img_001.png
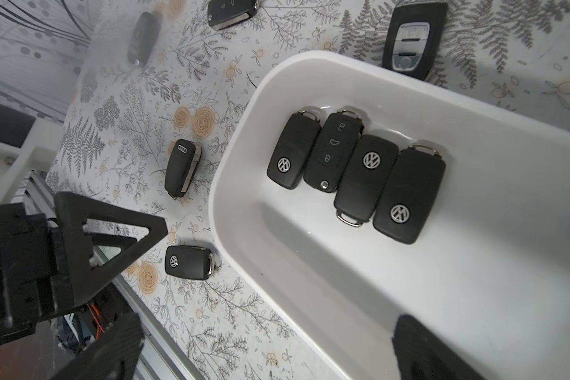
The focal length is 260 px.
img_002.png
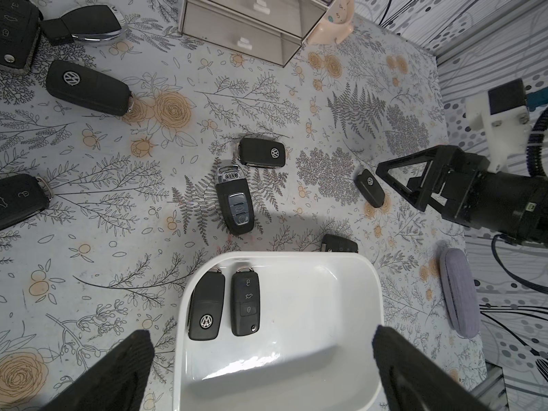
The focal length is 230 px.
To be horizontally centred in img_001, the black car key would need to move left.
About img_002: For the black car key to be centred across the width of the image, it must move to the right.
